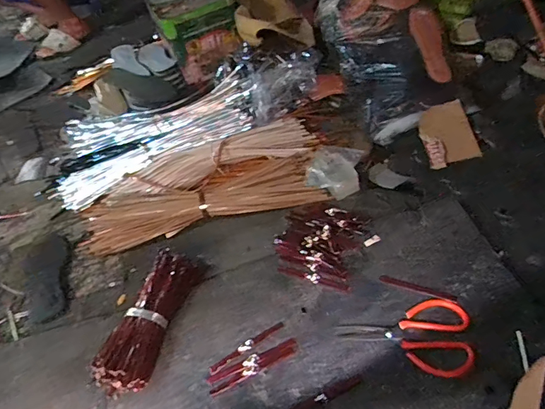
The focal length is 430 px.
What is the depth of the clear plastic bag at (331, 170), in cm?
101.5
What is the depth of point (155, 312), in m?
0.757
